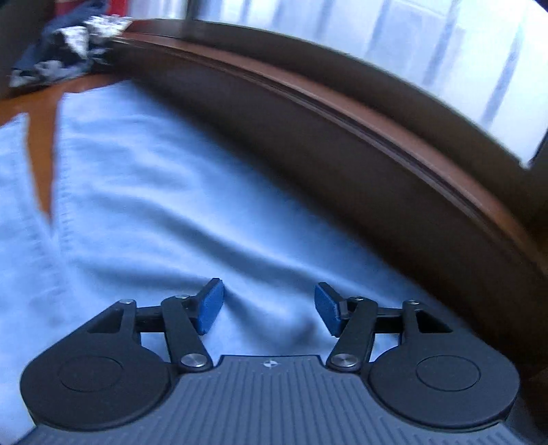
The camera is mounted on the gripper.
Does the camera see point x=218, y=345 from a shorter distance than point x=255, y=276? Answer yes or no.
Yes
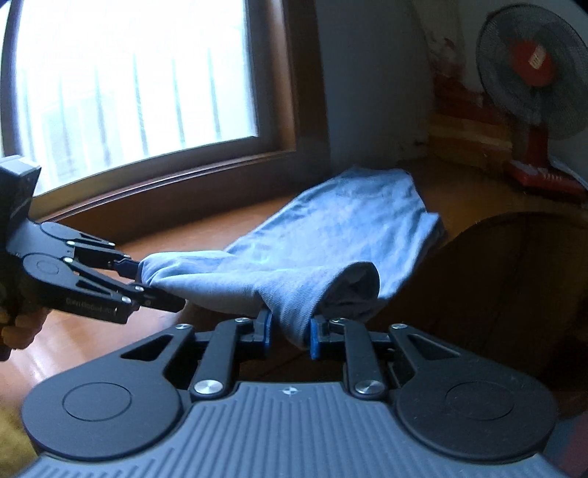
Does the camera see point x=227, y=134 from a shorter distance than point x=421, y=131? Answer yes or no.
Yes
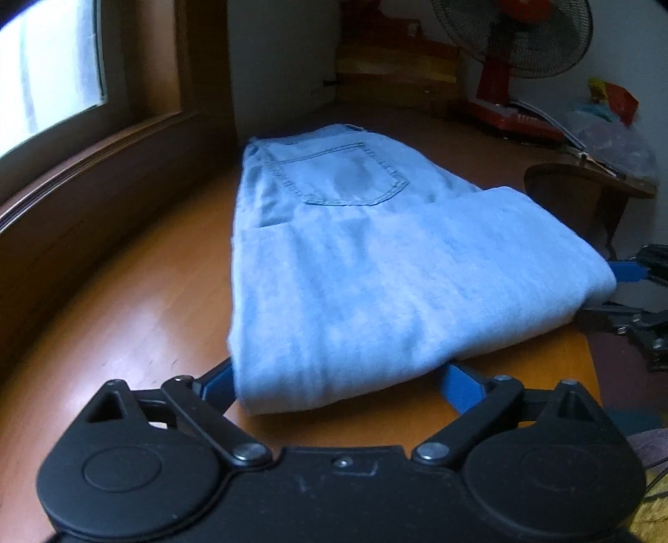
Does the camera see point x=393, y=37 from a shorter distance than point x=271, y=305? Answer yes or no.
No
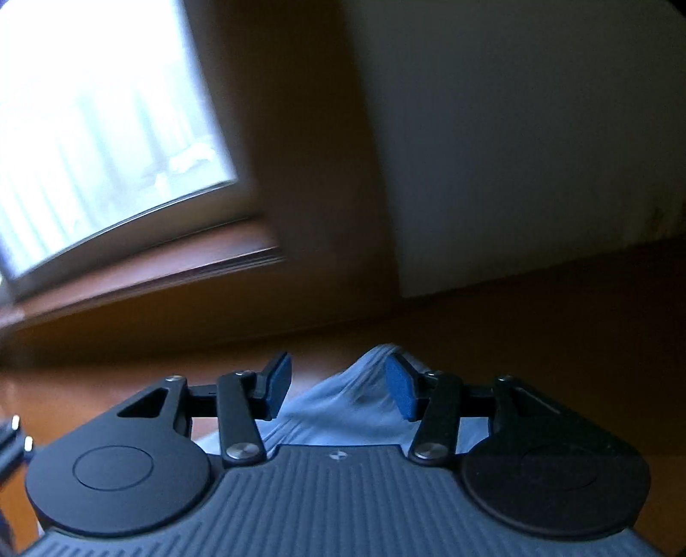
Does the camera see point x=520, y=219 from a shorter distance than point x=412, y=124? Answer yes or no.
No
